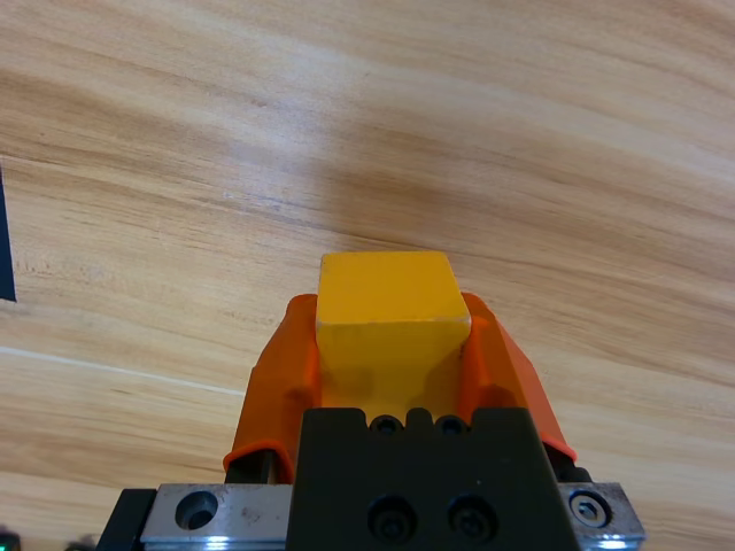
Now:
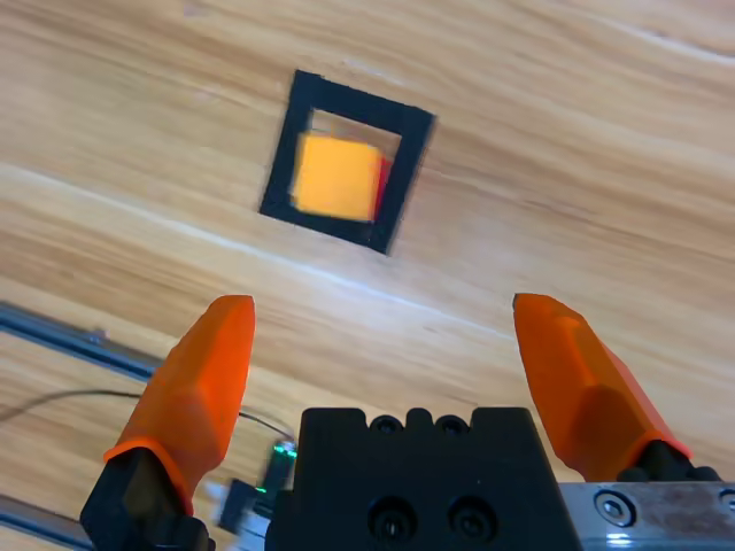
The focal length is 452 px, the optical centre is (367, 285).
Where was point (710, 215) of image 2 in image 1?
[509, 200]
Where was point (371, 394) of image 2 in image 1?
[77, 470]
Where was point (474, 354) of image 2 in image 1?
[197, 416]
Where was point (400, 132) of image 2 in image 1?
out of view
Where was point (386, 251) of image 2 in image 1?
[6, 296]
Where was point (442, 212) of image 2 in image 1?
[68, 230]
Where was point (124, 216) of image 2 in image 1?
out of view
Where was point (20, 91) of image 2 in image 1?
out of view
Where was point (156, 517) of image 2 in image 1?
on the gripper
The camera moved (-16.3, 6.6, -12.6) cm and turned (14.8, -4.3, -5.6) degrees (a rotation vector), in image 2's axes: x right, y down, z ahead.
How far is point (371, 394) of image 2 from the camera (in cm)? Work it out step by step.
Same point in image 1: (77, 470)
Lens distortion: small
Without the rotation = (77, 470) rotated by (-14.8, 4.3, 5.6) degrees = (62, 579)
Disparity in x = 62 - 371 = -309 px
Pixels from centre = 62 - 367 = -305 px
Depth = (focal length × move right - pixels from centre × move ahead) / disparity = (452 × (-16.3) - (-305) × (-12.6)) / (-309) = (-7367.6 - 3843) / (-309) = -11210.6 / (-309) = 36.3 cm
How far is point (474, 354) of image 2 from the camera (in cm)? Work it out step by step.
Same point in image 1: (197, 416)
Lens distortion: small
Without the rotation = (197, 416) rotated by (-14.8, 4.3, 5.6) degrees = (199, 532)
Disparity in x = 199 - 474 = -275 px
Pixels from centre = 199 - 367 = -168 px
Depth = (focal length × move right - pixels from centre × move ahead) / disparity = (452 × (-16.3) - (-168) × (-12.6)) / (-275) = (-7367.6 - 2116.8) / (-275) = -9484.4 / (-275) = 34.5 cm
